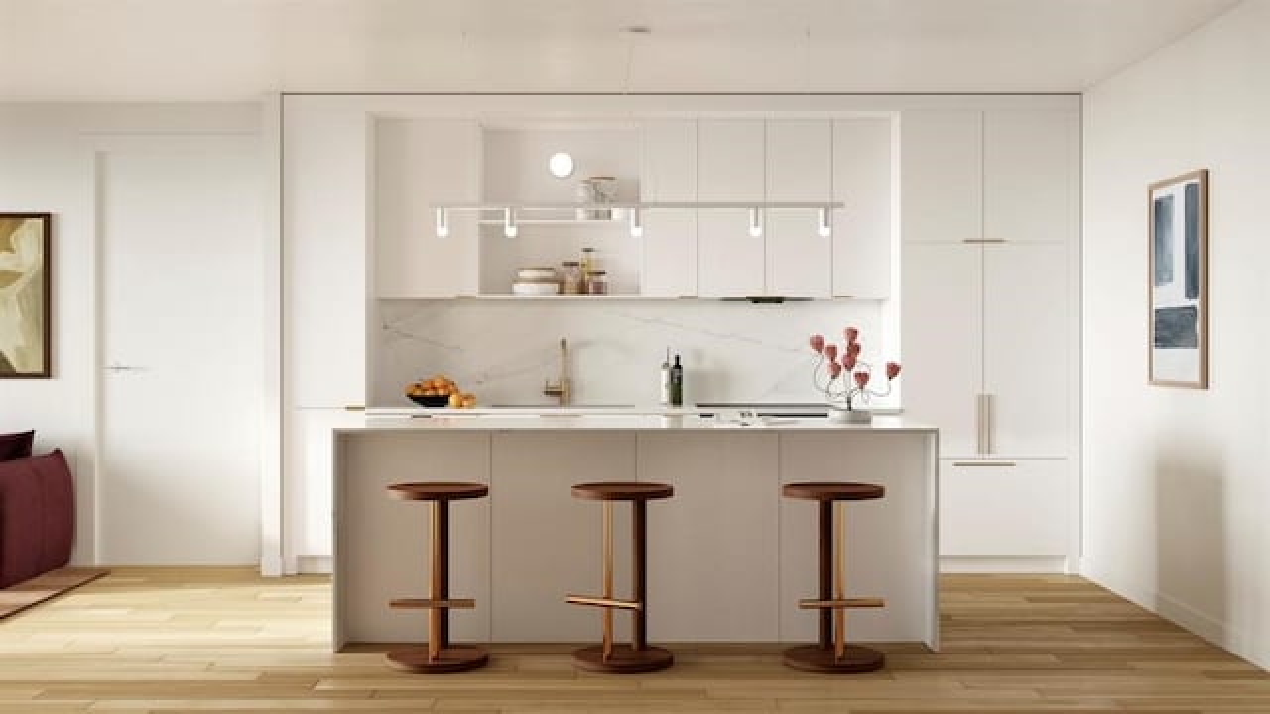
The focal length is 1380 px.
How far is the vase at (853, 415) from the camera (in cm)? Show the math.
Endpoints: (828, 415), (872, 415)
True span ≈ 18.7 cm
Apparent span = 872 − 828 = 44 px
Depth = focal length × true span / apparent span = 1380 × 18.7 / 44 = 586.5 cm
